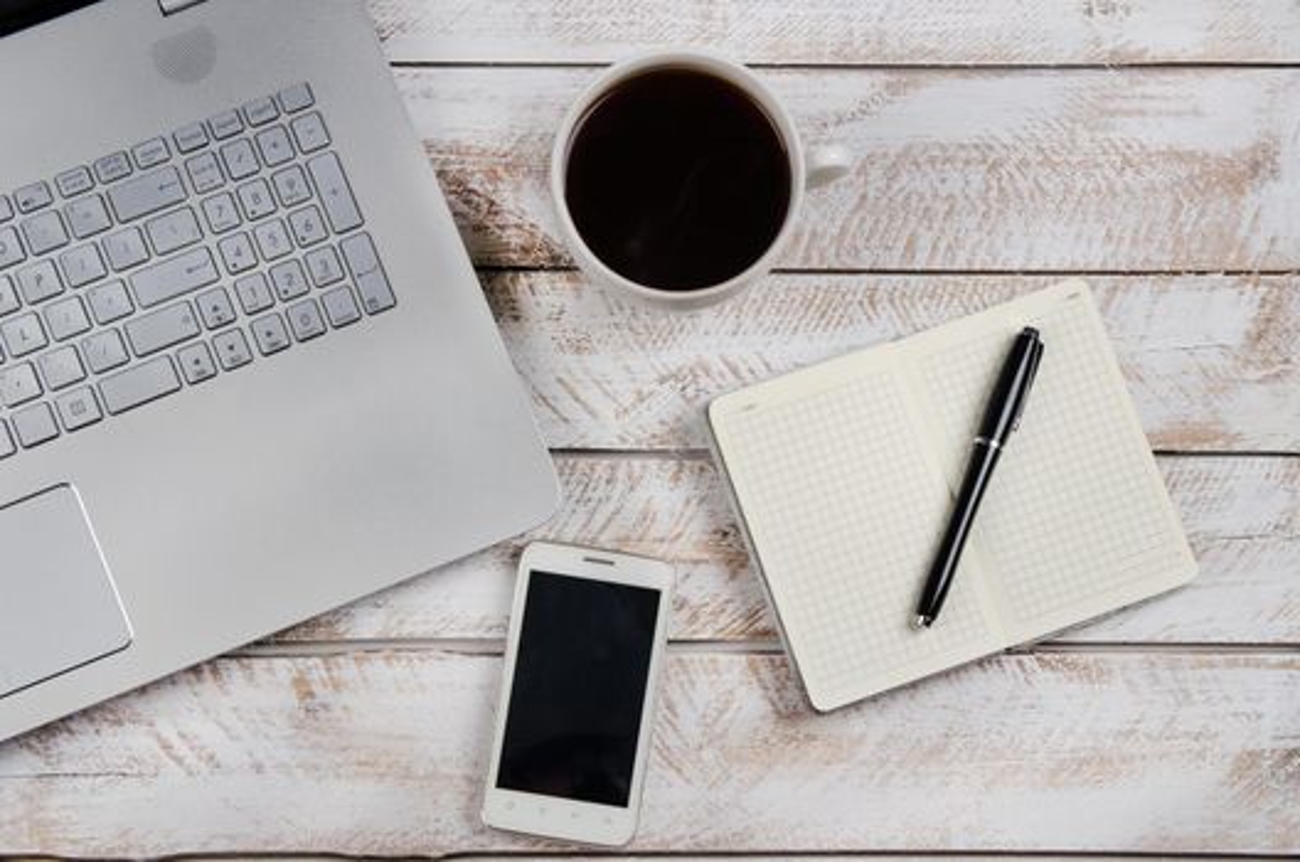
Question: What does the white smartphone @ x=577, y=693 measure lengthwise (centimeters)?
Answer: 12.7 centimeters.

Question: length the notebook page @ x=1057, y=469 please
Use centimeters.
Answer: 14.5 centimeters.

Question: How much jaw opening does the pen @ x=981, y=466 require (centimeters)?
Answer: 1.0 centimeters.

Question: What size is the pen @ x=981, y=466 along its longest edge (centimeters)?
Answer: 14.1 centimeters.

Question: What's the minimum gripper opening that fits around the white smartphone @ x=577, y=693 (centimeters)?
Answer: 6.7 centimeters.

